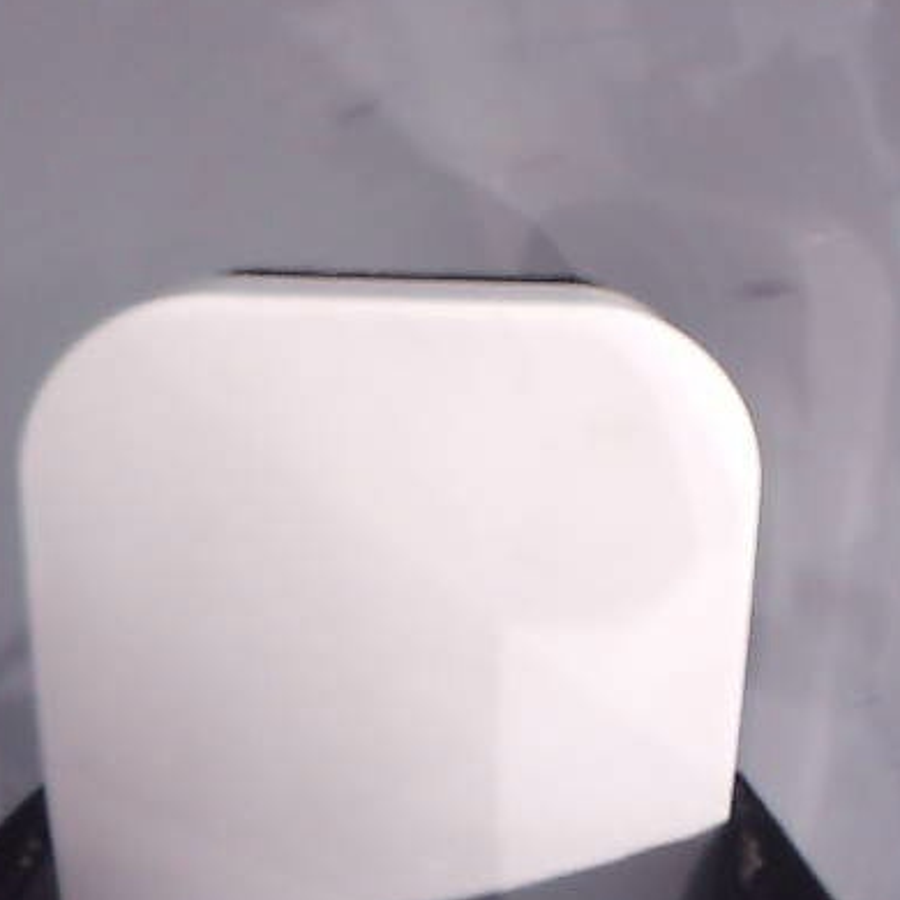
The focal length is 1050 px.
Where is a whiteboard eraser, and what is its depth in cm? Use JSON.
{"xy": [395, 624], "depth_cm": 9.0}
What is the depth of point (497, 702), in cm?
9.2
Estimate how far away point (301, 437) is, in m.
0.09
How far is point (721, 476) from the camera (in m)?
0.09
